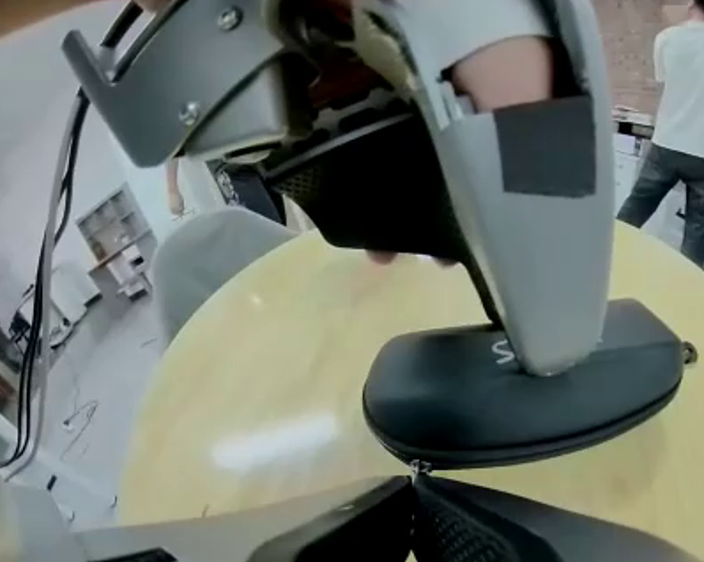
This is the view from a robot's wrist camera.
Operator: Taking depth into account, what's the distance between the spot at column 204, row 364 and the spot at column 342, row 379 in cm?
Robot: 16.2 cm
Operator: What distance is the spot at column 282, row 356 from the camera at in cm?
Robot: 22.6 cm
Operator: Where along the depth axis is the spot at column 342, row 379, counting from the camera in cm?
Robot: 18.2 cm
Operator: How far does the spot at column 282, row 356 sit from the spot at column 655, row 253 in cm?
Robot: 40.0 cm
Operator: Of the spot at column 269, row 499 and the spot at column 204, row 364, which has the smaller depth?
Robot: The spot at column 269, row 499
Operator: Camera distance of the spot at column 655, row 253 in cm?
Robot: 18.0 cm
